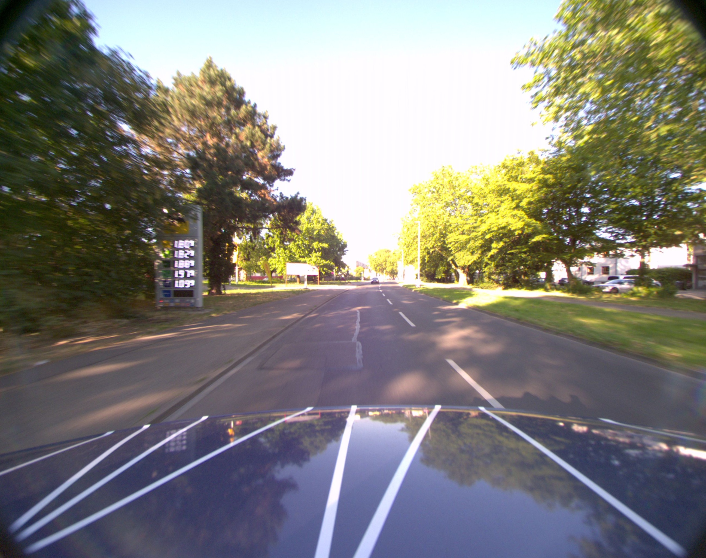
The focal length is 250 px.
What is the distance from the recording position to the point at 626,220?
17647 mm

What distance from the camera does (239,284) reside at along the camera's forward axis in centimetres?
3126

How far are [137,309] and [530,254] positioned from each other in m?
31.6

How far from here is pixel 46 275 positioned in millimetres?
5918

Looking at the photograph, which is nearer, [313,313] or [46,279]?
[46,279]

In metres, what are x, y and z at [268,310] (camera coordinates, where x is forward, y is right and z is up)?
(11.33, -3.94, -1.32)

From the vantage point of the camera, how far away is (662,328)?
6685mm

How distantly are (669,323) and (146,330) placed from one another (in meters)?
14.7

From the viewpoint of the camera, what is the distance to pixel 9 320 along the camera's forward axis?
5.30m

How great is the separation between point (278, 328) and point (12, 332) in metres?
6.10

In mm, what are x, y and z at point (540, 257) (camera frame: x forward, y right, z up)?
(24026, 18013, 2335)

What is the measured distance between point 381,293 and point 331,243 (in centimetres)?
2183

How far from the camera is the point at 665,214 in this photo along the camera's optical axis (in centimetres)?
1697

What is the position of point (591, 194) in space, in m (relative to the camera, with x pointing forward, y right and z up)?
(22.48, 21.49, 7.93)

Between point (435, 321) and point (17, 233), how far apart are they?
34.9 ft

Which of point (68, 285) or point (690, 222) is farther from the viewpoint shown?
point (690, 222)

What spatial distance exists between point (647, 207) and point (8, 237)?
3014cm

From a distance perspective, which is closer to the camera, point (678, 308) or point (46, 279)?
point (46, 279)

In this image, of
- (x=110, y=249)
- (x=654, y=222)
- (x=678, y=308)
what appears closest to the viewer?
(x=110, y=249)

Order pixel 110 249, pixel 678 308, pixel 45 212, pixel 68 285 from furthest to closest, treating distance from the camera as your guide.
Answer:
pixel 678 308 > pixel 110 249 > pixel 68 285 > pixel 45 212

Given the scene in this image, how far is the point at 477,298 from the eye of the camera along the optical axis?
14090mm

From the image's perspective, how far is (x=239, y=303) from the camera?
1272cm

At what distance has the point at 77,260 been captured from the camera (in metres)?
6.54
